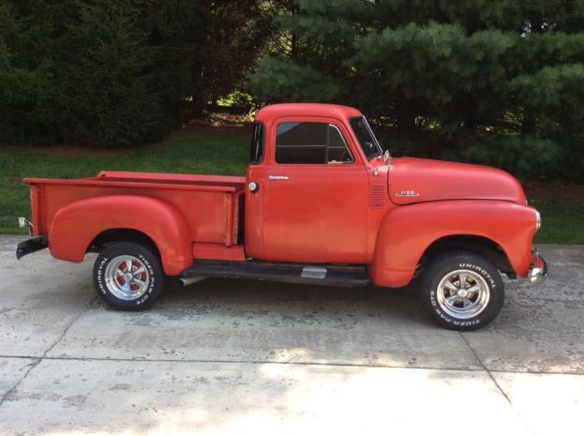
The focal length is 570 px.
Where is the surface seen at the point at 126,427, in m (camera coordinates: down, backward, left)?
(1.26, -3.41, 1.00)

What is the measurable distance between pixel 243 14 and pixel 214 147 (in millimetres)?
3992

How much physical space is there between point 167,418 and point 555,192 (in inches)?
403

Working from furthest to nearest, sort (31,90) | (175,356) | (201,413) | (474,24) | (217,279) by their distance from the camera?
1. (31,90)
2. (474,24)
3. (217,279)
4. (175,356)
5. (201,413)

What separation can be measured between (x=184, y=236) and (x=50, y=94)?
779 cm

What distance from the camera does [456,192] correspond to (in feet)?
16.2

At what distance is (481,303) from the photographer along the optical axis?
4.90 metres

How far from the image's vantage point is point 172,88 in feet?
41.6

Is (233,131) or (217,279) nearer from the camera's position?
(217,279)

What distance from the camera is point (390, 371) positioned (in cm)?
418

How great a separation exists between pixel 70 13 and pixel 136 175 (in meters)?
7.23

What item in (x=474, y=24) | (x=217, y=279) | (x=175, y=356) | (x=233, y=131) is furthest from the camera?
(x=233, y=131)

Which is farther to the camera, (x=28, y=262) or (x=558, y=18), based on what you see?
(x=558, y=18)

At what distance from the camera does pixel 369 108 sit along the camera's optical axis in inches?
411

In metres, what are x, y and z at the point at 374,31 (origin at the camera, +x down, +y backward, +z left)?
(-2.97, -9.03, -1.32)

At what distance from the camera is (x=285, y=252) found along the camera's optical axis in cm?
515

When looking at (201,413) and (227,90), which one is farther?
(227,90)

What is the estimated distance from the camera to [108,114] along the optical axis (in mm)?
11902

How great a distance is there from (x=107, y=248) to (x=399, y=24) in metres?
6.25

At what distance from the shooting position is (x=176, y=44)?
1275 cm

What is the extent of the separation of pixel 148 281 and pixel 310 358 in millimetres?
1764

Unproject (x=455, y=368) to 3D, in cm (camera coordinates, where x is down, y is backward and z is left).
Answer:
(113, -424, -122)

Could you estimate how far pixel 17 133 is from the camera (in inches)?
481
